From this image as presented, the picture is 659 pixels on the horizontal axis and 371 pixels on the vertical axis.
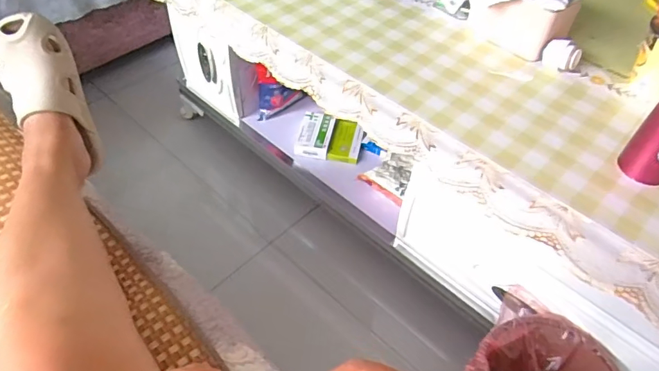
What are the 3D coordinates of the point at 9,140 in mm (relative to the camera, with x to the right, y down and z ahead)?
(-523, -74, 762)

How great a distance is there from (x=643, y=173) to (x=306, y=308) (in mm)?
882

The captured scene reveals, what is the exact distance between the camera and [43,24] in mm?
684

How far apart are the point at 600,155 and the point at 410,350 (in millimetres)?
708

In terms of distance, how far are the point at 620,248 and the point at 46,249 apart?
2.287 ft

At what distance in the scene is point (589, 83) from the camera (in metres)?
0.800

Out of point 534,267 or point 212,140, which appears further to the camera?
point 212,140

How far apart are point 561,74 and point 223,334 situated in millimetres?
699

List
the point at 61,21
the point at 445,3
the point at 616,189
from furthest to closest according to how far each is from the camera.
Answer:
1. the point at 61,21
2. the point at 445,3
3. the point at 616,189

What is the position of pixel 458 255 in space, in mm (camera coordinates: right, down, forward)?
(253, 137, 914)

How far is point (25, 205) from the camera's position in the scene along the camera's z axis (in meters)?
0.586

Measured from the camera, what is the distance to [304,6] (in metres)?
0.944

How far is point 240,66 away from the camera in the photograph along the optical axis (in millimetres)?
1142

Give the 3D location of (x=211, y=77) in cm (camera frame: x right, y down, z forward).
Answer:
(-30.5, -28.0, 120.4)

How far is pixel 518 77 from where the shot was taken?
811 mm

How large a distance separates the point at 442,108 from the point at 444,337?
61.4 cm

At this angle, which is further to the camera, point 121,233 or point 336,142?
point 336,142

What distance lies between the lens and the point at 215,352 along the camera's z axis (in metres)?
0.531

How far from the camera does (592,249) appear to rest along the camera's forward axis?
63.7 cm

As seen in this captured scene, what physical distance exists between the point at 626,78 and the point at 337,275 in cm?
79.7

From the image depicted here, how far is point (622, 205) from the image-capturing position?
0.624 meters

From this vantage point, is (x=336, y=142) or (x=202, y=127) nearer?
(x=336, y=142)

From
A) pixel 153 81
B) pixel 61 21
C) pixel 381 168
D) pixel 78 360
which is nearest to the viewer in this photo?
pixel 78 360
